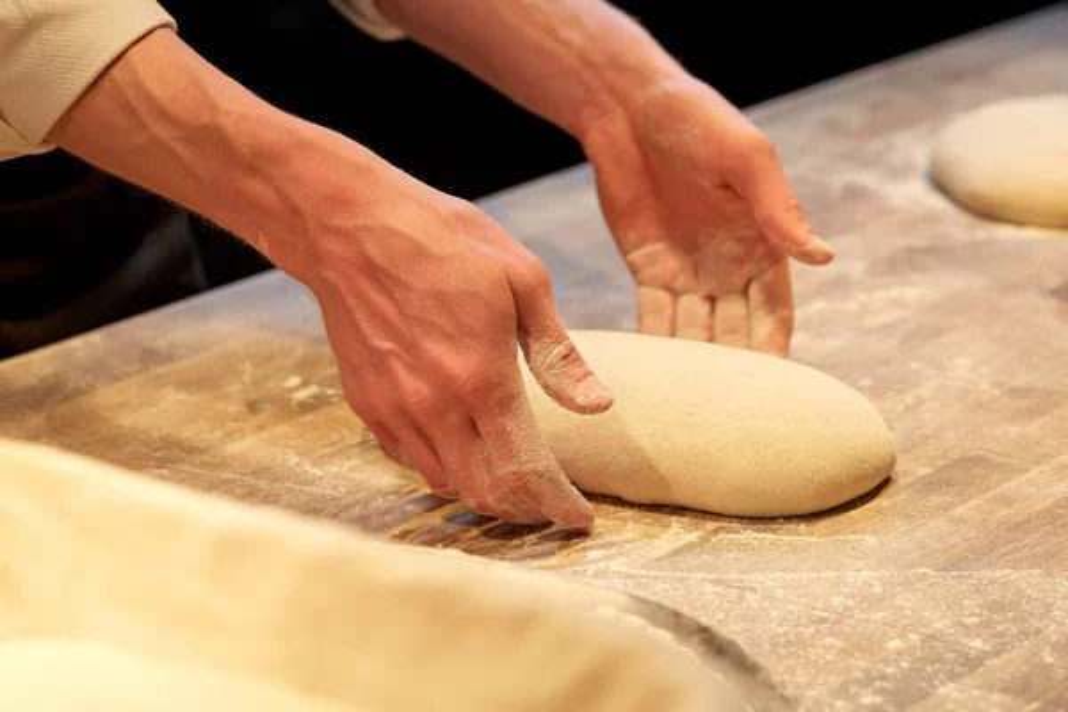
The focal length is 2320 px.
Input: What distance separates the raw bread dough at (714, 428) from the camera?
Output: 1.181 m
